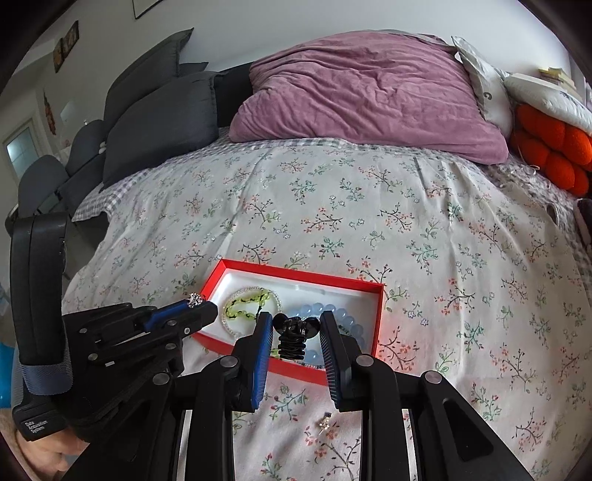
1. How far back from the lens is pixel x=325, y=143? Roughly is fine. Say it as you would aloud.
forty-seven centimetres
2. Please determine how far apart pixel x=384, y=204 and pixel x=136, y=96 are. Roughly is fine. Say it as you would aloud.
one hundred eleven centimetres
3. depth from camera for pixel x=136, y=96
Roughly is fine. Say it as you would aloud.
sixty-two centimetres
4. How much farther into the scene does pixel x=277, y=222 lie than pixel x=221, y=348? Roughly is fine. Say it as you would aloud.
fifteen centimetres
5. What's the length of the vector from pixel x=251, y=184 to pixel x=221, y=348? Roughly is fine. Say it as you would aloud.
thirty centimetres
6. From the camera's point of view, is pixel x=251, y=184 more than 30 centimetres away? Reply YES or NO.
YES
